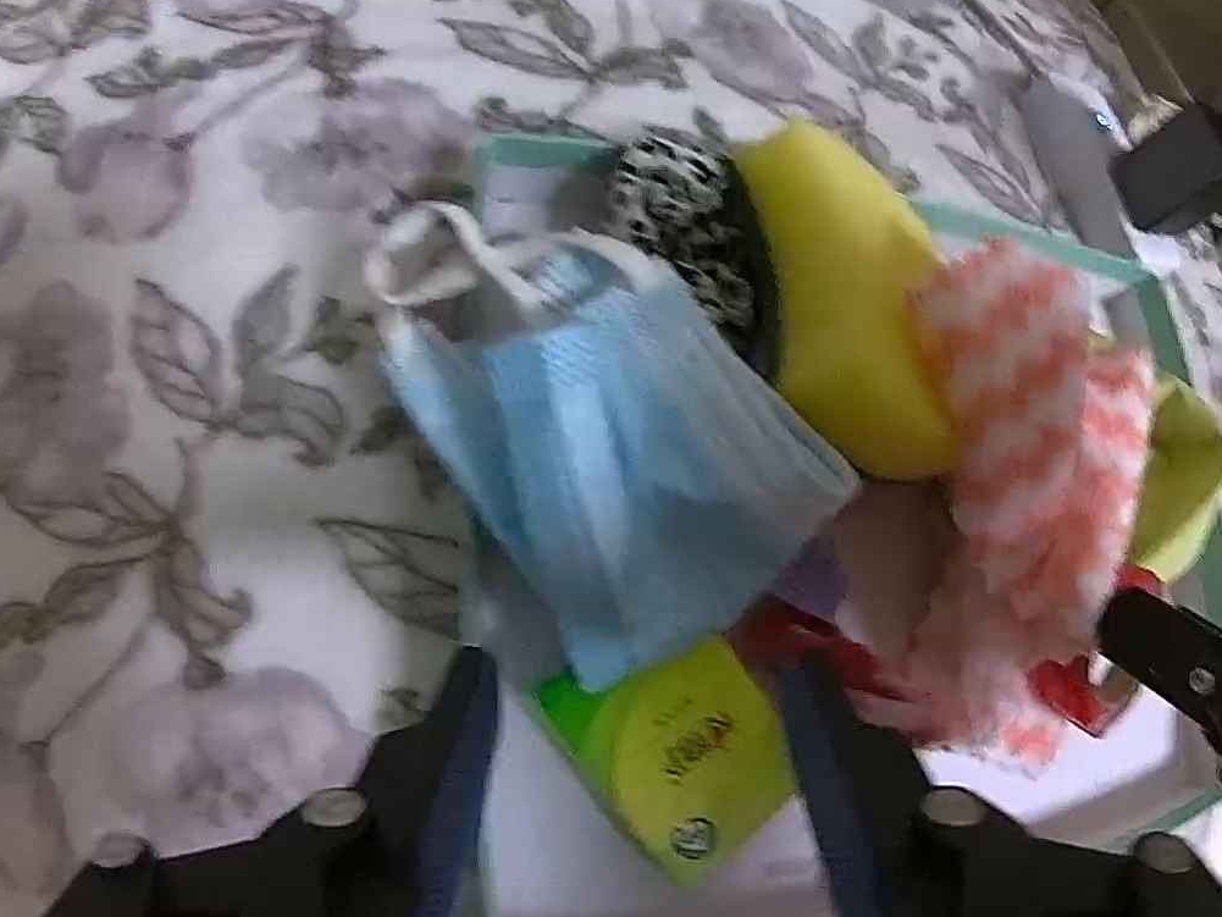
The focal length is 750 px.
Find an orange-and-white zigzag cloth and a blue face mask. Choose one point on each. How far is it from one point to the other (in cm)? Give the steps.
Orange-and-white zigzag cloth: at (1049, 404), depth ≈ 16.6 cm
Blue face mask: at (608, 437), depth ≈ 14.7 cm
Offset in the image plane ≈ 10.9 cm
Depth offset = 16.6 - 14.7 = 1.9 cm
Straight-line distance = sqrt(offset in the image plane^2 + depth offset^2) = sqrt(10.9^2 + 1.9^2) = 11.1 cm
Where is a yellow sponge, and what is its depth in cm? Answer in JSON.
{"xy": [852, 250], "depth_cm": 17.9}
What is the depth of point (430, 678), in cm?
18.6
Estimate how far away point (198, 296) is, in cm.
19.4
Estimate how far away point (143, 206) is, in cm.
19.6
